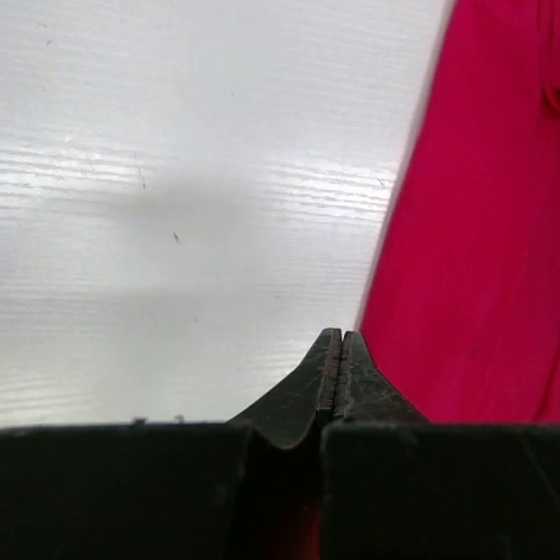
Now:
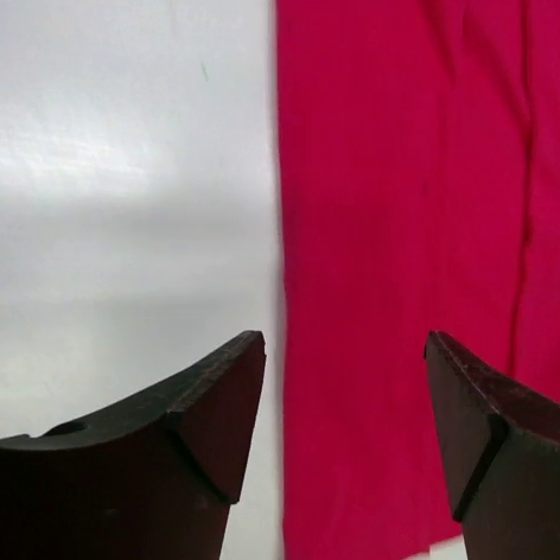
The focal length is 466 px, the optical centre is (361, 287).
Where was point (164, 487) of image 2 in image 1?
on the gripper
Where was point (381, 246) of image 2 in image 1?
hidden
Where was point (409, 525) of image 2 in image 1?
out of view
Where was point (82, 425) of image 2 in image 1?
on the gripper
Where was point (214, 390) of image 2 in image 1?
on the gripper
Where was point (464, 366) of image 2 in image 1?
on the gripper
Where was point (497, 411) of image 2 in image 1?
on the gripper
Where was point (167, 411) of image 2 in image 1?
on the gripper
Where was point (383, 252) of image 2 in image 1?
hidden
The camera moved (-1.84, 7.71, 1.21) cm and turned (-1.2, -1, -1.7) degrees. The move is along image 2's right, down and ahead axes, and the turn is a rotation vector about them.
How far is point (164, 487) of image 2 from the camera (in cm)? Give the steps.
In image 1: it moves with the camera, so can't triangulate
Estimated depth ~ 7.5 cm
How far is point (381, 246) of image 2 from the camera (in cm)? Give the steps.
In image 1: hidden, so can't triangulate
Estimated depth ~ 27.6 cm
